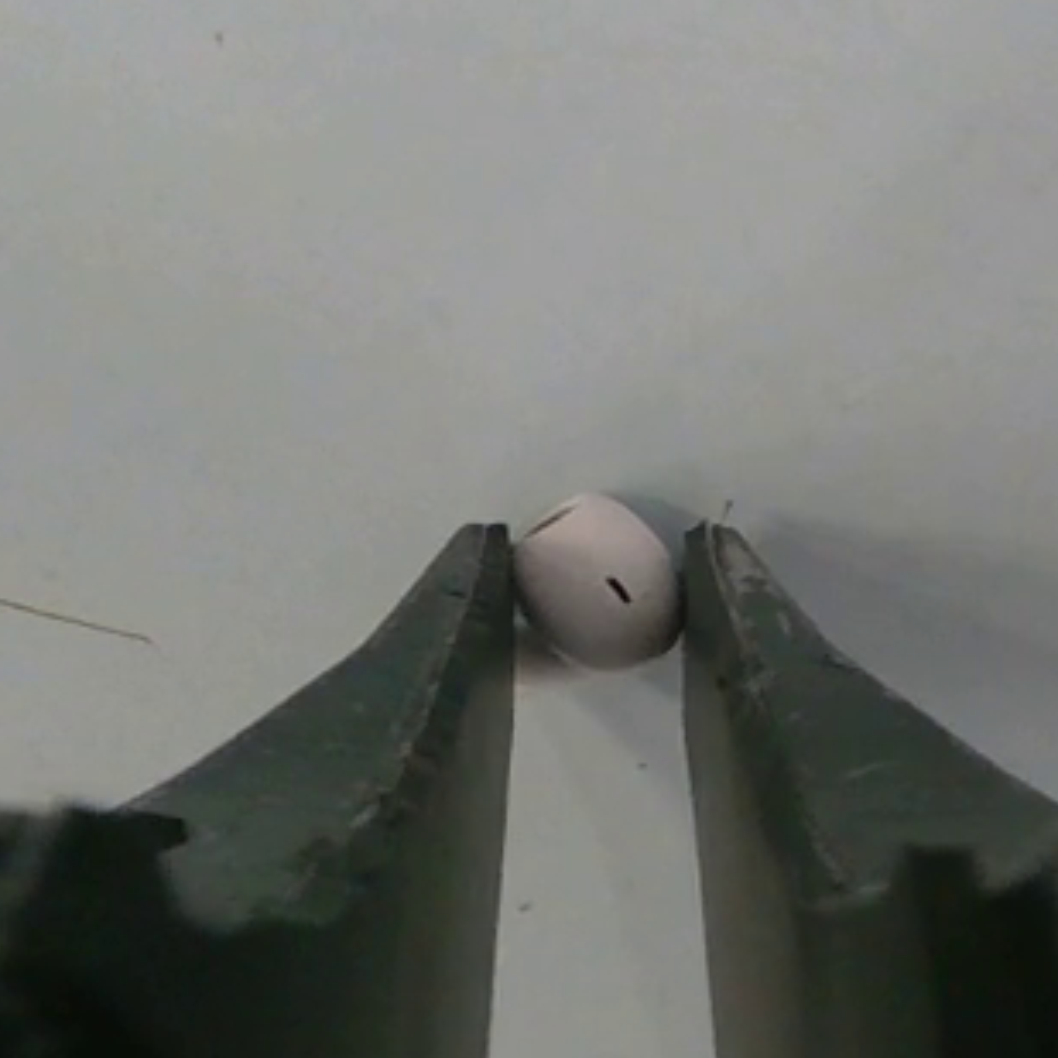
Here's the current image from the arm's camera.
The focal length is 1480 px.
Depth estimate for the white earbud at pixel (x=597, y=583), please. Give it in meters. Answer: About 0.148 m.
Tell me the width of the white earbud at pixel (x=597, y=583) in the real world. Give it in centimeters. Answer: Approximately 1.8 cm.
